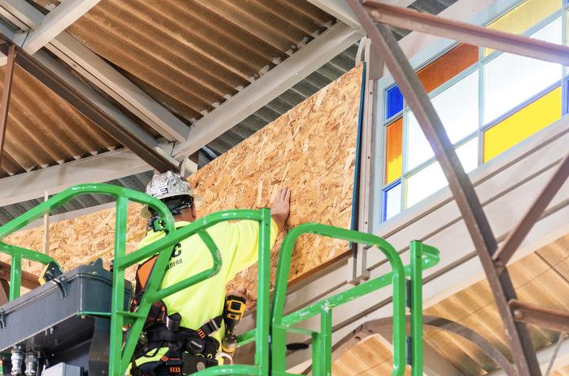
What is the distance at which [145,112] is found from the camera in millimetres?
13117

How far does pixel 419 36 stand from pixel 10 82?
4571mm

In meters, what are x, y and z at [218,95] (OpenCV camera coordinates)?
(-0.78, -1.10, 12.91)

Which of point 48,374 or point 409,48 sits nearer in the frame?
point 48,374

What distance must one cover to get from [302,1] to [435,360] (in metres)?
4.25

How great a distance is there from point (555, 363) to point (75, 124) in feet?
24.2

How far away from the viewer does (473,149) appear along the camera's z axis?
28.4ft

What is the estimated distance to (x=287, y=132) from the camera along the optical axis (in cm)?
1074

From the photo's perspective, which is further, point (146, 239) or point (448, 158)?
point (146, 239)

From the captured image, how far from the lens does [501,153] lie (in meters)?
8.29

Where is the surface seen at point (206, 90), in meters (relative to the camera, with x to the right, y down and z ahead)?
(-0.92, -1.16, 12.87)

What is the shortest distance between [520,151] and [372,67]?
96.2 inches

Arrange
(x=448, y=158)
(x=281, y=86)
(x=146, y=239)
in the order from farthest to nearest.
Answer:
(x=281, y=86) → (x=146, y=239) → (x=448, y=158)

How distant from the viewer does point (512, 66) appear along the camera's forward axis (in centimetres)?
849

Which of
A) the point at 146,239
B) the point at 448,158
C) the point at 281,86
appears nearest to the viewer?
the point at 448,158

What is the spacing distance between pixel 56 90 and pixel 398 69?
20.3ft

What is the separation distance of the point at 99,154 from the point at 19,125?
1.08 m

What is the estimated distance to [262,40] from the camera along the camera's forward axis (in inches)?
474

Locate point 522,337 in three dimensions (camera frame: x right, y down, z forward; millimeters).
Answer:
(1511, 951, 6938)

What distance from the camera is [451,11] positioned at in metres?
9.41

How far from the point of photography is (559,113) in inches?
313

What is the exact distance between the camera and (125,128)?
43.1 ft

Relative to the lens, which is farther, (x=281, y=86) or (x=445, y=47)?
(x=281, y=86)
